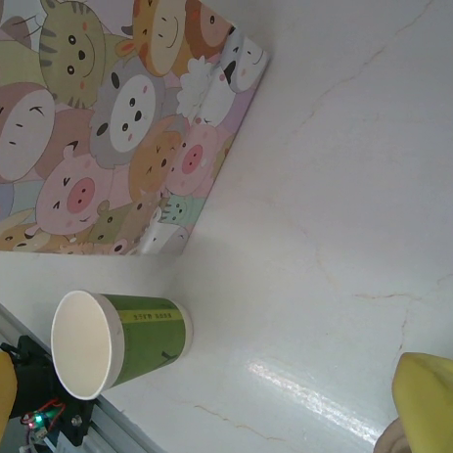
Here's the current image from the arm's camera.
If this photo were printed across a two-page spread, which page would the lidless green cup be on, left or right? Return JSON. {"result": "left"}
Suppose the lidless green cup and a cup placed at the exact middle of the image trade positions. Which way does the lidless green cup travel, left or right? Return JSON. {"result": "right"}
